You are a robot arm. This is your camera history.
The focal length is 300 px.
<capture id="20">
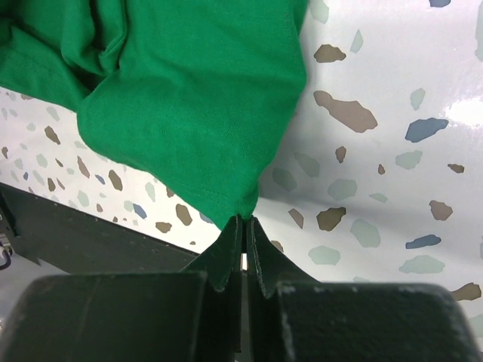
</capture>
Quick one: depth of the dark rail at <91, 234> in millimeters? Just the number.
307
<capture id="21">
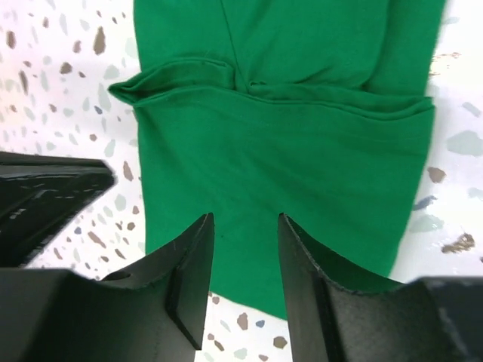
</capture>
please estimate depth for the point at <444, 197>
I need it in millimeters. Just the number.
185
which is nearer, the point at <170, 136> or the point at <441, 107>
point at <441, 107>
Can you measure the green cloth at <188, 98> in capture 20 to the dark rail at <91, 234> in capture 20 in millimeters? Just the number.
232
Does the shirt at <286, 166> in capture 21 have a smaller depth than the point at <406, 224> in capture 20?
no
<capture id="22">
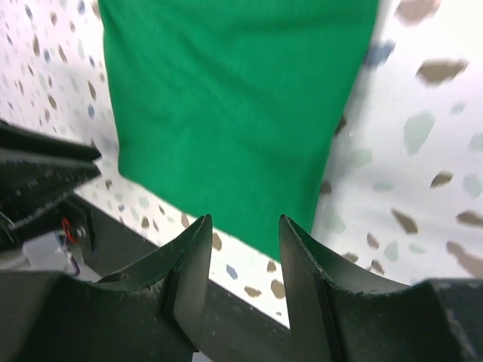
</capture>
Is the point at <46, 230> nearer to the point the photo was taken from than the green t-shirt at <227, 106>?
no
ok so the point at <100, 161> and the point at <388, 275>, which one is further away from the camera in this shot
point at <100, 161>
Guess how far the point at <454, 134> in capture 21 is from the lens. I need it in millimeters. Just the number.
174
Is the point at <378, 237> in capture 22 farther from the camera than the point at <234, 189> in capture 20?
yes
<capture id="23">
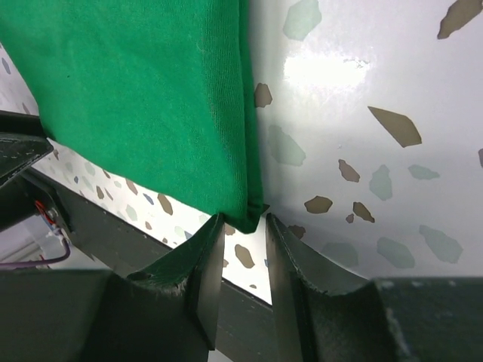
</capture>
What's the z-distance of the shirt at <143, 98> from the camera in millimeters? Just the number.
145
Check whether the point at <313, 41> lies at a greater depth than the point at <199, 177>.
no
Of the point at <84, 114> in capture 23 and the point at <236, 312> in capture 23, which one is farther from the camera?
point at <236, 312> in capture 23
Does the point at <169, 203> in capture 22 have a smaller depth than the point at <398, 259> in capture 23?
no
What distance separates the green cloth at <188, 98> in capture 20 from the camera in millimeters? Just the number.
142
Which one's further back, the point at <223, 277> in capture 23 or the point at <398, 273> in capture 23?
point at <223, 277> in capture 23
